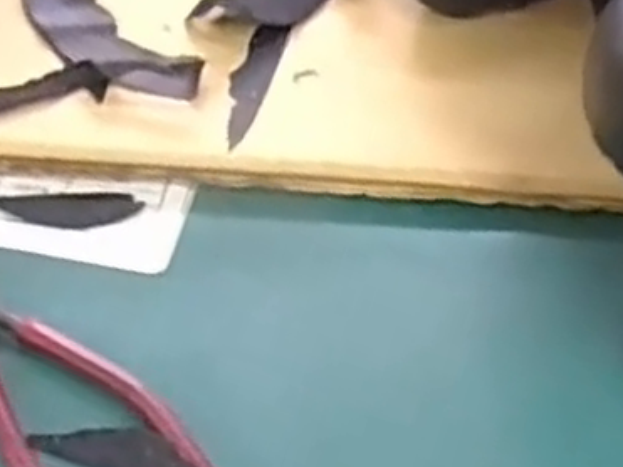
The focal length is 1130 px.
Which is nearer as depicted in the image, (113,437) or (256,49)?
(113,437)

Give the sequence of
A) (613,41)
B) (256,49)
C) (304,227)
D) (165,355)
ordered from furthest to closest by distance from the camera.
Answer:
(256,49), (304,227), (165,355), (613,41)

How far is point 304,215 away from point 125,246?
74mm

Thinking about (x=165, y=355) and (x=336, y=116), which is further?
(x=336, y=116)

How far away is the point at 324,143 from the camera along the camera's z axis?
1.614 feet

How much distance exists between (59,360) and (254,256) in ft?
0.29

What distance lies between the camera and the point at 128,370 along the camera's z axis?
0.42m

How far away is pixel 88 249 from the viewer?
1.513ft

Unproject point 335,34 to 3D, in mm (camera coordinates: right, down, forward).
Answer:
(11, -93, 539)

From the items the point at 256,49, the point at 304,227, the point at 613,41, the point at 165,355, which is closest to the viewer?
the point at 613,41

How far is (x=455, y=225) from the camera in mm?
471

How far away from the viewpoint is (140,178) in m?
0.48

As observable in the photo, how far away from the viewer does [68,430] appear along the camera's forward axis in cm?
40.3

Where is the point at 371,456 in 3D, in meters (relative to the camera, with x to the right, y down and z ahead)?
(0.022, 0.080, 0.405)

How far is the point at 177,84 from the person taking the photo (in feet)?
1.64

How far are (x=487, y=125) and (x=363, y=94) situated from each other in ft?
0.19

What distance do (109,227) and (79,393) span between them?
82 millimetres

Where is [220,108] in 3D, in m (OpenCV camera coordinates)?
(-0.039, -0.054, 0.498)

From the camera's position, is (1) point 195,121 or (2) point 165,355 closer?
(2) point 165,355

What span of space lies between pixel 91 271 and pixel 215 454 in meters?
0.10

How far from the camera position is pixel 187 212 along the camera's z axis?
0.48m

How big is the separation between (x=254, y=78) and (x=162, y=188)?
7.1cm

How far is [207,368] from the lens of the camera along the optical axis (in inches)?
16.57
